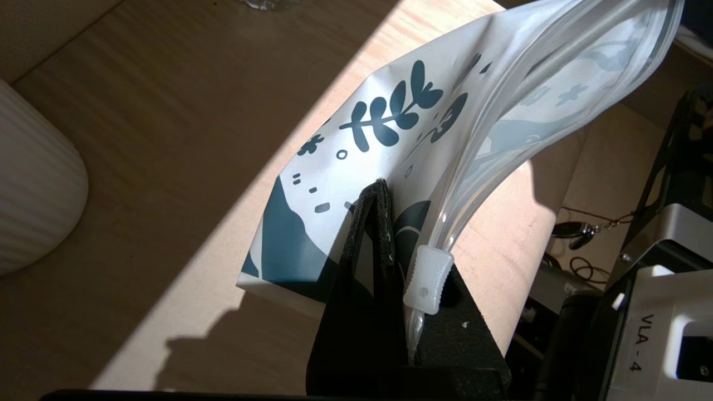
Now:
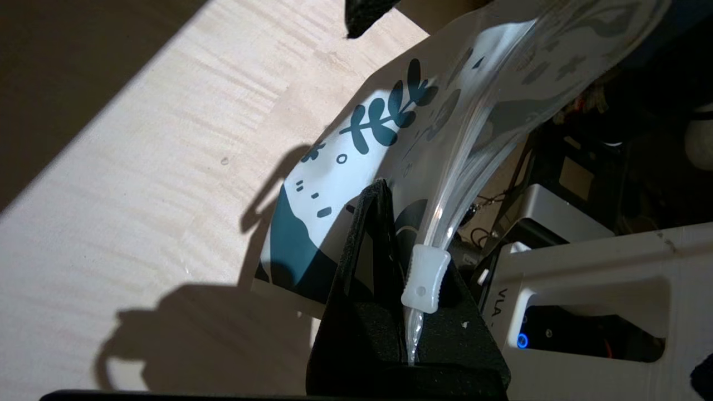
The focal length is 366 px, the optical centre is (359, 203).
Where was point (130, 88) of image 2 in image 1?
[319, 106]
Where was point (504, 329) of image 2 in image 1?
[658, 359]
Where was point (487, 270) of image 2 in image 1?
[622, 295]
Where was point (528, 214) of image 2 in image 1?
[668, 235]
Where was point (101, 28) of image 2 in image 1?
[296, 57]
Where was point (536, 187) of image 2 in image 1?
[675, 207]
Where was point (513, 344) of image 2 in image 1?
[672, 375]
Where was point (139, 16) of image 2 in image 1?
[323, 46]
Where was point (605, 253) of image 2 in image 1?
out of view
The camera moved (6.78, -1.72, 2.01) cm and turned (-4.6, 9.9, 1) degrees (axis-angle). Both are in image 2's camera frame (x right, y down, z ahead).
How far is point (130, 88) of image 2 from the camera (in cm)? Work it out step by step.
In image 1: (319, 106)
Lens distortion: small
With the camera's turn undone = (319, 106) rotated by (4.6, -9.9, -1) degrees = (249, 71)
Disparity in x = 249 - 130 = 119 px
Pixels from centre = 249 - 359 = -110 px
Depth = (focal length * move right - pixels from centre * move ahead) / disparity = (366 * 6.78 - (-110) * 2.01) / 119 = (2481.48 - (-221.1)) / 119 = 2702.58 / 119 = 22.7 cm
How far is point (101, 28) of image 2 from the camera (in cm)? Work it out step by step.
In image 1: (296, 57)
Lens distortion: small
With the camera's turn undone = (296, 57) rotated by (4.6, -9.9, -1) degrees = (221, 15)
Disparity in x = 221 - 101 = 120 px
Pixels from centre = 221 - 359 = -138 px
Depth = (focal length * move right - pixels from centre * move ahead) / disparity = (366 * 6.78 - (-138) * 2.01) / 120 = (2481.48 - (-277.38)) / 120 = 2758.86 / 120 = 23.0 cm
